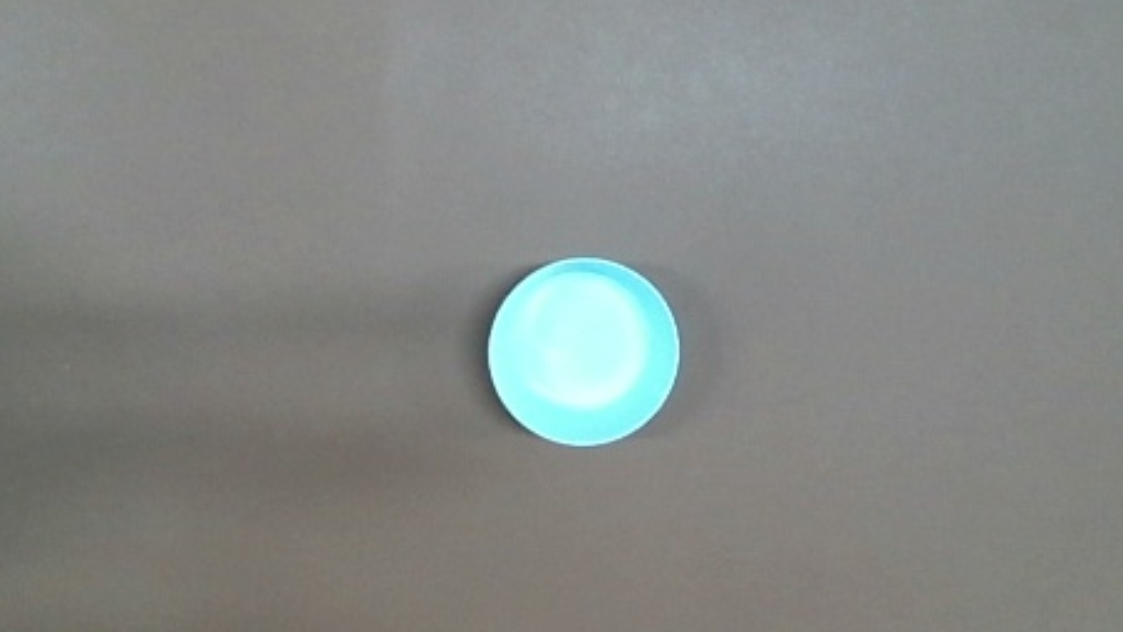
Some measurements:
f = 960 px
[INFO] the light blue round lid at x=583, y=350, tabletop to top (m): 0.029
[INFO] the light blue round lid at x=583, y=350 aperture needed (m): 0.120
